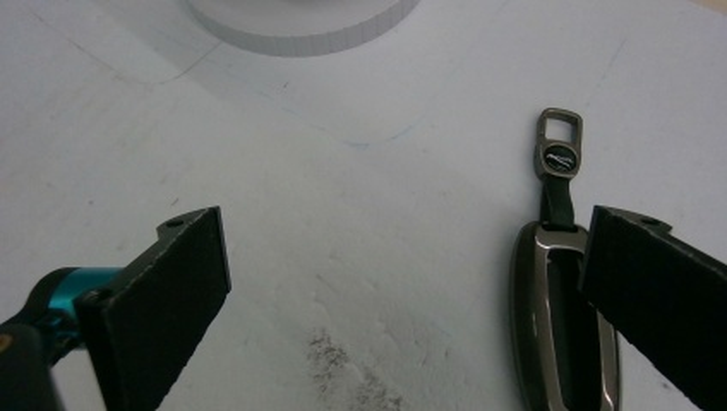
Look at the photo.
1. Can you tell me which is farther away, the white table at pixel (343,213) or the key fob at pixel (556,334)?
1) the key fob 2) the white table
2
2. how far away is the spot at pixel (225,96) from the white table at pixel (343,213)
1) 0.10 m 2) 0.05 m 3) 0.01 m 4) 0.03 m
1
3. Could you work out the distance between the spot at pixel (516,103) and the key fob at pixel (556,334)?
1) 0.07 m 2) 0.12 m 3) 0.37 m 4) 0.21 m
2
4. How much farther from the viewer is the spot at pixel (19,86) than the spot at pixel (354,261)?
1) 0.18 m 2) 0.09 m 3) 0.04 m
3
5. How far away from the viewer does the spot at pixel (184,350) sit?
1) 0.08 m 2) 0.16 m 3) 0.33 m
1
